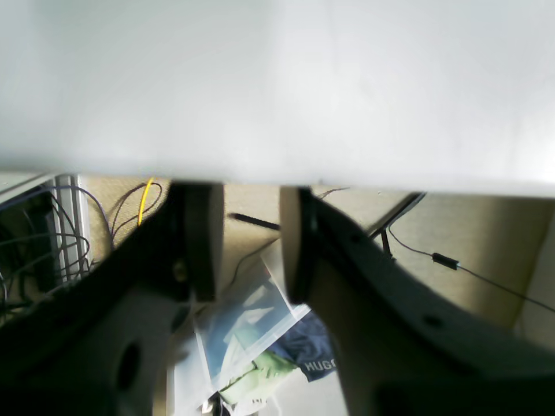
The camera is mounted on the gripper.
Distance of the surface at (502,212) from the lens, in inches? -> 49.9 in
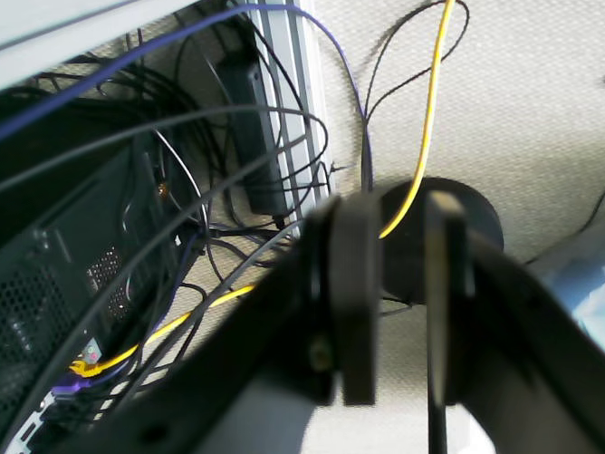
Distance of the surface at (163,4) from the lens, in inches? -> 11.6 in
